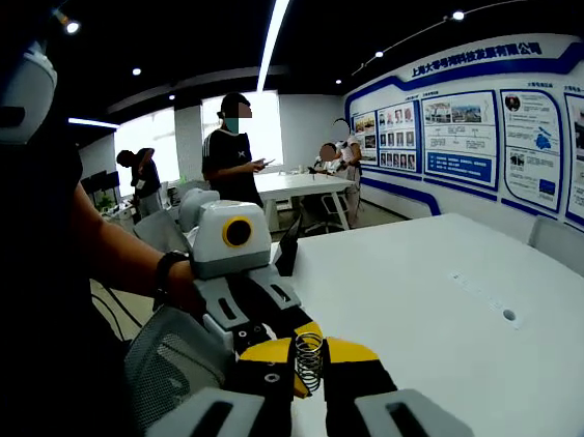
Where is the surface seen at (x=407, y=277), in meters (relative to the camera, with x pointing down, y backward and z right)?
(0.159, -0.528, 0.317)

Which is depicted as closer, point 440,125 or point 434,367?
point 434,367

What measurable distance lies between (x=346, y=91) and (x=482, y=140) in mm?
3556

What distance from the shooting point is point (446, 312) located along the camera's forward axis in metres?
0.36

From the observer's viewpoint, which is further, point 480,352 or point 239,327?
point 480,352

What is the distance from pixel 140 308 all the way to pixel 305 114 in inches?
183.80

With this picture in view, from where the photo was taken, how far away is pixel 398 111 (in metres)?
2.80

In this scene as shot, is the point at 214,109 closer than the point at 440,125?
No

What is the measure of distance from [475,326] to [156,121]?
5.65m

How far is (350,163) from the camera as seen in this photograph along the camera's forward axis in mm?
2529

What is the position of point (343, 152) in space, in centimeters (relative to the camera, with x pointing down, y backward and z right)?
(-82.4, -256.7, 62.7)

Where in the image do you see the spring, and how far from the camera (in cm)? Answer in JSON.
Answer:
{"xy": [308, 358], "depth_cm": 10.5}

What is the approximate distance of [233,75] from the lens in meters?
3.50

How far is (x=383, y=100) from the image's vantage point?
10.290 ft

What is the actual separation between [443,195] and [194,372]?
2.95m

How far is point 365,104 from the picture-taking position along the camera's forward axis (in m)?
3.70

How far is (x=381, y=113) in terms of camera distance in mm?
3276

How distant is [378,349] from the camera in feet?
1.05
